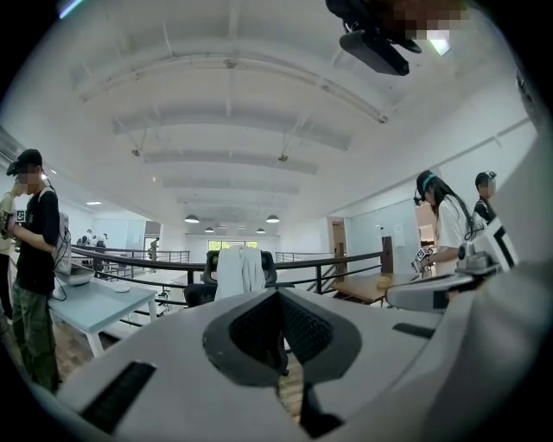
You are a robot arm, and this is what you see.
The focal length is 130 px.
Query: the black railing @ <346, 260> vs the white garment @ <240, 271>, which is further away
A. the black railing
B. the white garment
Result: A
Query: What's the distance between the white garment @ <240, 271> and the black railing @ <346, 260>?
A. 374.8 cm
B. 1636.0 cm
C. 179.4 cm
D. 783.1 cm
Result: C
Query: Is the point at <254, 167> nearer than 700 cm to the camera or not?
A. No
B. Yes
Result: B
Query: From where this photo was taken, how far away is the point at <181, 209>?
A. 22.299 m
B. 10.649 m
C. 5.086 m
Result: C
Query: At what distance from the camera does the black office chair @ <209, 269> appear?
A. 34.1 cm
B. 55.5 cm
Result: B
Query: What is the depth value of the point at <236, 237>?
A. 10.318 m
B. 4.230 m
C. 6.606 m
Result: C
